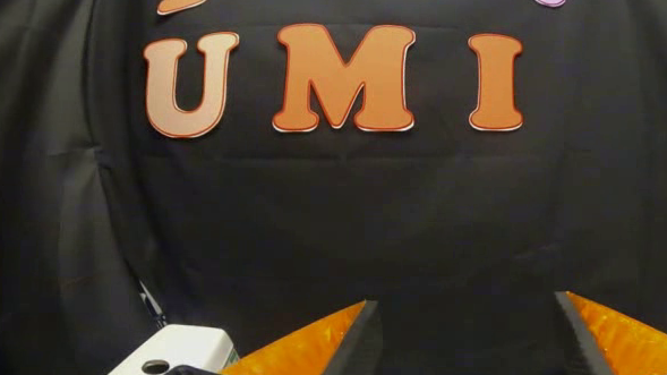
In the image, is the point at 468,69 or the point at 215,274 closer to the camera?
the point at 468,69

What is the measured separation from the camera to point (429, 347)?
112.7cm

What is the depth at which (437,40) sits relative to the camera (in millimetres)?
1016

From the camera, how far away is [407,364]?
3.775 ft

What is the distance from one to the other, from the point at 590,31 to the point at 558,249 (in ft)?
3.075

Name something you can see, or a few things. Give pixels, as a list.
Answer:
- white cistern (167, 361)

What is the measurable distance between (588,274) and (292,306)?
3.281ft

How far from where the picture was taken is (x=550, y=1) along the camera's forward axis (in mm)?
1001

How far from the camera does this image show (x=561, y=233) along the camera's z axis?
1.031m

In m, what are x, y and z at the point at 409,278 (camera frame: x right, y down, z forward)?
(0.215, 0.318, 1.087)

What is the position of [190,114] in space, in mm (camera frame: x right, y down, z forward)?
(-460, -235, 1082)

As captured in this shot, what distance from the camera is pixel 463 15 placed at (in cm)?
101.2

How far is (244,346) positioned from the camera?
122.5cm

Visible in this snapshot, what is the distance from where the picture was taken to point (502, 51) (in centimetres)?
101.3

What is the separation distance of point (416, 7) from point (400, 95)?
0.345 meters

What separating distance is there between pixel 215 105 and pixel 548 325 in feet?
4.466
